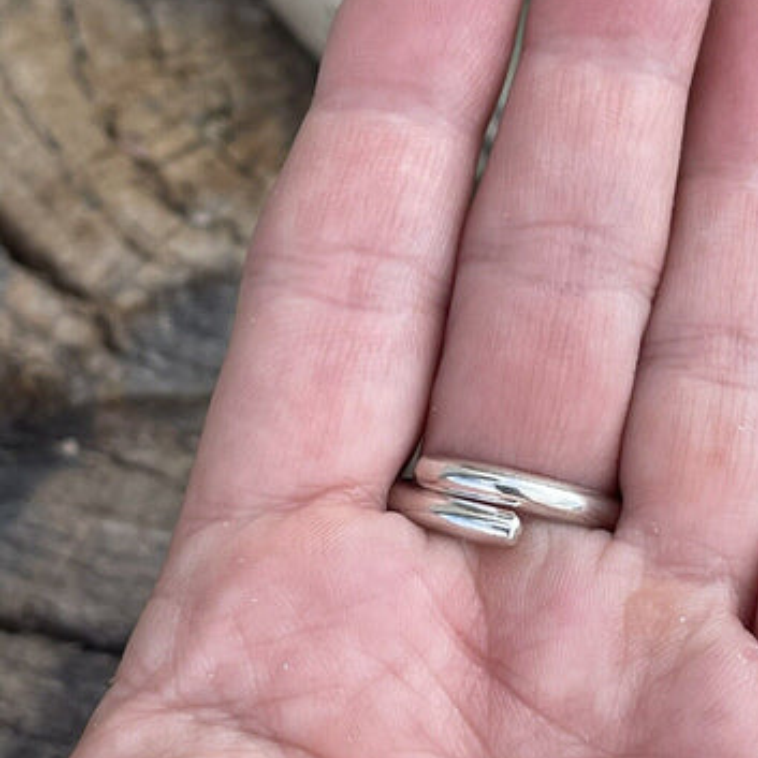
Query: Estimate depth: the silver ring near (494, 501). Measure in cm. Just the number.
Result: 20.3
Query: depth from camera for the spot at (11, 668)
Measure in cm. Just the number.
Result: 24.2
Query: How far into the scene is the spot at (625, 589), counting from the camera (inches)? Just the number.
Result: 7.8
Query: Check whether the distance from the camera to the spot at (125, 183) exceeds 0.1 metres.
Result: Yes.
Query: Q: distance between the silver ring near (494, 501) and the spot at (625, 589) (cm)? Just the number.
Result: 1.5
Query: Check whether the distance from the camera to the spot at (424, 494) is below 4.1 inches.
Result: No.
